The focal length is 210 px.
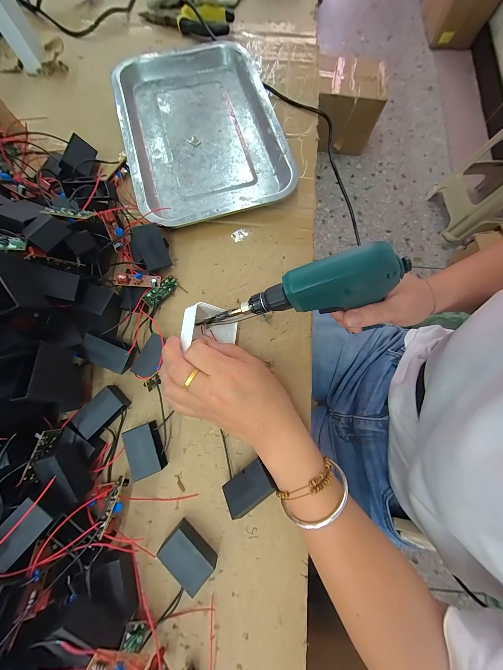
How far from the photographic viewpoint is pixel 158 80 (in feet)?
1.118

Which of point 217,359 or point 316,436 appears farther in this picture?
point 316,436

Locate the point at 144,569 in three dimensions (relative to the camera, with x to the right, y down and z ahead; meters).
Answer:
(-0.103, 0.226, 0.204)

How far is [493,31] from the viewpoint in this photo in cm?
142.2

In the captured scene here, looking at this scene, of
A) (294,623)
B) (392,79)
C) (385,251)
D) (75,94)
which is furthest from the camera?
(392,79)

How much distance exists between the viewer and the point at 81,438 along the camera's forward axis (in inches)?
8.36

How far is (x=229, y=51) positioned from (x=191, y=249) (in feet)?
1.124

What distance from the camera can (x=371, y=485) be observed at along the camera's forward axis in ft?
1.025

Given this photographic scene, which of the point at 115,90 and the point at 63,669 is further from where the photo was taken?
the point at 115,90

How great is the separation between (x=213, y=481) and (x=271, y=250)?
0.275 metres

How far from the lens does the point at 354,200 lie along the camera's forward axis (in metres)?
1.279

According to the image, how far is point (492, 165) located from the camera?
1.156 meters

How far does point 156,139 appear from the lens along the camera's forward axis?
1.026 feet

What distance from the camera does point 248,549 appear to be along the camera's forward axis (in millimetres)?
207

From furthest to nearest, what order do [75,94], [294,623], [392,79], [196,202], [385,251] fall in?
[392,79] > [75,94] > [196,202] > [294,623] > [385,251]

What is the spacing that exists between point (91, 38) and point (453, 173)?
1.629m

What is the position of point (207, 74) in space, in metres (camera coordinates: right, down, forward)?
(-0.071, -0.423, 0.345)

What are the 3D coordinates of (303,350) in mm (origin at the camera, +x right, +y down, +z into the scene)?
(61, 18, 250)

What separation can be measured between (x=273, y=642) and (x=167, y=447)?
0.196 metres

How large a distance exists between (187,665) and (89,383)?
10.73 inches

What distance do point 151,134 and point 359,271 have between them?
373 mm

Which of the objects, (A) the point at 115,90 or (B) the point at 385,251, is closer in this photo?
(B) the point at 385,251

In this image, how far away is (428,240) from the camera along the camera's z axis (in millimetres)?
1222
